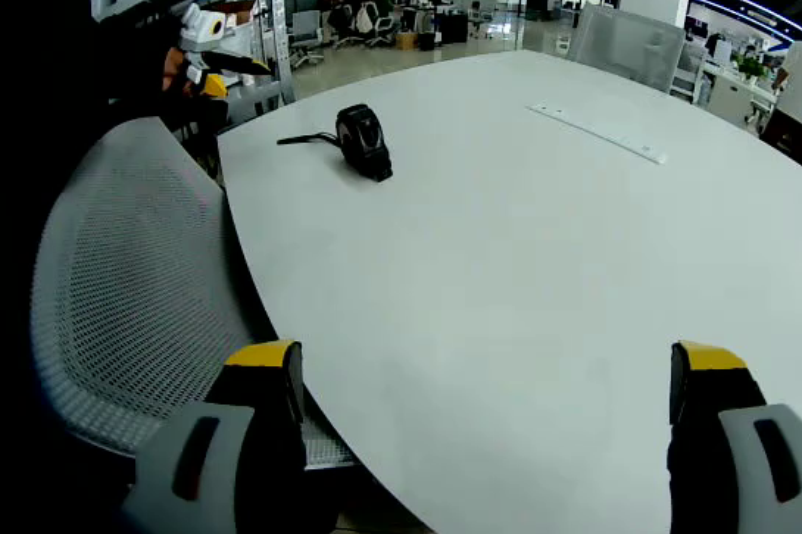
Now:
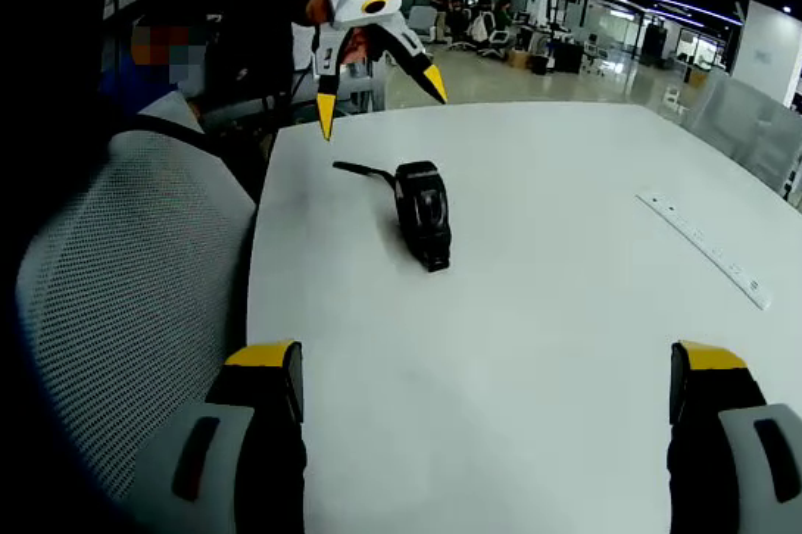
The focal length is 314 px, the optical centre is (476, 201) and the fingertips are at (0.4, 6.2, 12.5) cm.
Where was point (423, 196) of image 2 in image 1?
[363, 122]
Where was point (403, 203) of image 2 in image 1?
[348, 137]
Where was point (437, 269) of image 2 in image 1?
[384, 178]
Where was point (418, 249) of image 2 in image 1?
[365, 168]
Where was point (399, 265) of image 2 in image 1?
[351, 184]
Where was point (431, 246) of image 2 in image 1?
[376, 161]
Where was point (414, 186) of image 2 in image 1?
[354, 119]
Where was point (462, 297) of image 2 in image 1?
[408, 200]
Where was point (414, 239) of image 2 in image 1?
[360, 161]
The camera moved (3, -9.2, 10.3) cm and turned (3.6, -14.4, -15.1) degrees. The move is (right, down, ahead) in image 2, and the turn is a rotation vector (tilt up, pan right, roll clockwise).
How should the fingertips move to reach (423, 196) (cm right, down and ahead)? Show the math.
Match in image 1: (363, 122)
Lens distortion: too large to triangulate
Depth ≈ 30.1 cm
Right of the camera = (x - centre x) × depth / focal length = (423 - 476) × 30.1 / 314 = -5.1 cm
Down from the camera = (y - centre y) × depth / focal length = (196 - 201) × 30.1 / 314 = -0.5 cm
Offset = (right, down, depth) - fingertips = (-5.1, -0.5, 30.1) - (0.4, 6.2, 12.5) = (-5.5, -6.7, 17.6) cm
Is that point where the fingertips would close? no
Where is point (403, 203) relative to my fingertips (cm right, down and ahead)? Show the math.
Match in image 1: (348, 137)
Lens distortion: too large to triangulate
Depth ≈ 32.6 cm
Right of the camera = (x - centre x) × depth / focal length = (403 - 476) × 32.6 / 314 = -7.6 cm
Down from the camera = (y - centre y) × depth / focal length = (203 - 201) × 32.6 / 314 = 0.2 cm
Offset = (right, down, depth) - fingertips = (-7.6, 0.2, 32.6) - (0.4, 6.2, 12.5) = (-8.0, -6.0, 20.1) cm
Is that point where the fingertips would close? no
